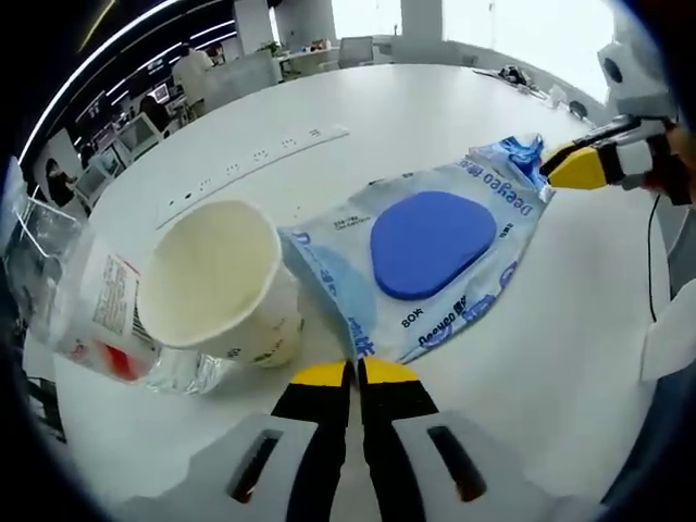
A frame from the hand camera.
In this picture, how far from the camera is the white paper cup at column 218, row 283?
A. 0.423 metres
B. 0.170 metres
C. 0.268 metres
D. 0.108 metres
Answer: D
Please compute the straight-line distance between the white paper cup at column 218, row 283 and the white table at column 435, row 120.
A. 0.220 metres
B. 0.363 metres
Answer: B
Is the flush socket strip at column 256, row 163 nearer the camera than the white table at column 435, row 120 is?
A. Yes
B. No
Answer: A
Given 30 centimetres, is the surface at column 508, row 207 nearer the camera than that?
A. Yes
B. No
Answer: A
